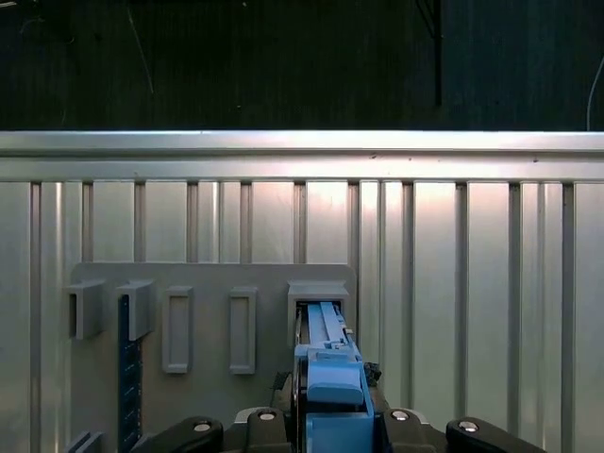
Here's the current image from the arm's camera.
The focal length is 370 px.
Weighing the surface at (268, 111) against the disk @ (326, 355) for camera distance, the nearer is the disk @ (326, 355).
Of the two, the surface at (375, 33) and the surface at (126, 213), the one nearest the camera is the surface at (126, 213).
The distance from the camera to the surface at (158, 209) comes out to eleven inches.
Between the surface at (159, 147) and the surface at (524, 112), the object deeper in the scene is the surface at (524, 112).
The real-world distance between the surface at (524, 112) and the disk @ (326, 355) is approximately forty-eight inches.
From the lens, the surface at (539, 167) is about eleven inches away.
